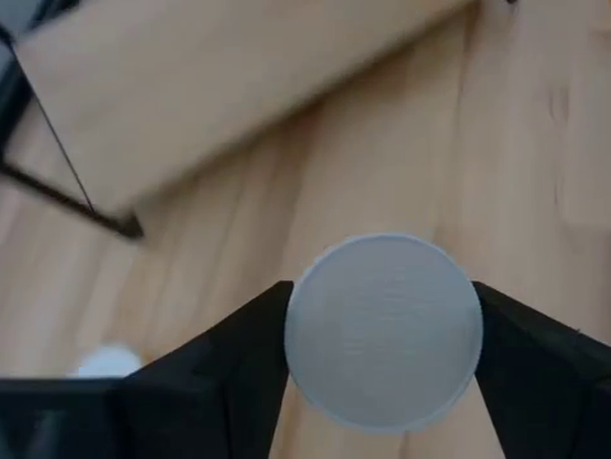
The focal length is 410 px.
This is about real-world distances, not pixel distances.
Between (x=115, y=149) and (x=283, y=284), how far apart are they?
10.48 inches

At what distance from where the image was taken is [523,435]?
0.242 feet

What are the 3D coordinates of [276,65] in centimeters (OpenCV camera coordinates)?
(-2.2, -12.7, 32.5)

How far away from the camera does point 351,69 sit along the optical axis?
1.040ft

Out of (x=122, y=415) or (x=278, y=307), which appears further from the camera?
(x=278, y=307)

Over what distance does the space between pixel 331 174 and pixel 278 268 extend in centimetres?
8.8

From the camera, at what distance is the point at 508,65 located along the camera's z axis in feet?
1.132

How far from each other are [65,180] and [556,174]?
1.344 ft

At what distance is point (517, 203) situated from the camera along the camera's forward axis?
30.6 cm

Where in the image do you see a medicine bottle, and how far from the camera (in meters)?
[383, 328], 0.091 meters

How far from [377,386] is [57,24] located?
41.8 centimetres

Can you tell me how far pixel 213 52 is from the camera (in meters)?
0.338

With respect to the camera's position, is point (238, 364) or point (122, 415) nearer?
point (122, 415)

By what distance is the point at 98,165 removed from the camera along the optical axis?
0.318m

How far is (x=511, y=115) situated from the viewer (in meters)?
0.330

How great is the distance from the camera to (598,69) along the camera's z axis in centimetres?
33.0

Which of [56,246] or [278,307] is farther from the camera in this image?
[56,246]

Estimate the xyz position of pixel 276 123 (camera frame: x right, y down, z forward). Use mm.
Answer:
(-24, -92, 362)
